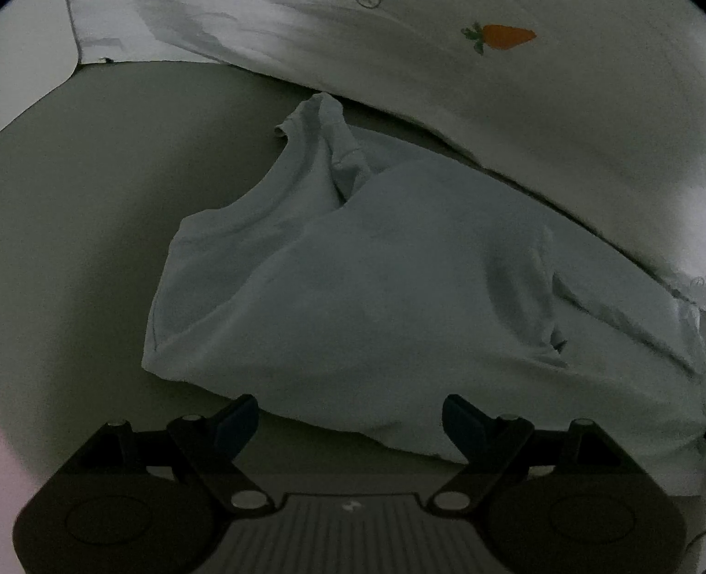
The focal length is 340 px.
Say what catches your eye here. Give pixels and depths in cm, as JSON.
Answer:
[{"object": "pale blue shirt", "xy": [397, 278], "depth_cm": 22.1}, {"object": "white blanket", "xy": [512, 98], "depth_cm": 30.3}, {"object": "little orange carrot", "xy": [507, 34], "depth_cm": 24.7}, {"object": "grey-green bed sheet", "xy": [84, 243], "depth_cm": 21.6}]

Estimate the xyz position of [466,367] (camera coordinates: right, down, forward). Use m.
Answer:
(0.071, 0.049, 0.202)

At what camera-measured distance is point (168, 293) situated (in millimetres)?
208

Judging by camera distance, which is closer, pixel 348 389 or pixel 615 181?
pixel 348 389

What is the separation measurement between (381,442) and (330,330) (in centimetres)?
7.3

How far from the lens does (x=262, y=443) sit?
0.177 metres

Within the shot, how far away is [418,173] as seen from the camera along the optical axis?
310 millimetres

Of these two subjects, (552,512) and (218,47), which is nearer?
(552,512)

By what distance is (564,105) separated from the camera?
0.282m

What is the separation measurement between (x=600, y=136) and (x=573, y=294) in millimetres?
193

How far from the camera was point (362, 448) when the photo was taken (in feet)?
0.616

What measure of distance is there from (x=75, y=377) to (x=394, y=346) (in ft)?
0.689

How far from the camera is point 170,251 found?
0.222m

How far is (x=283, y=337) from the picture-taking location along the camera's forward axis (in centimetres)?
19.1

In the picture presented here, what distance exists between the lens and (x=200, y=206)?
0.254m

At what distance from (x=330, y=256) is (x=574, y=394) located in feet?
0.696

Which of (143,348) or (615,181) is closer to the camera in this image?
(143,348)

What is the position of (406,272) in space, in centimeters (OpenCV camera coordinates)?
(3.5, -0.9, 22.6)
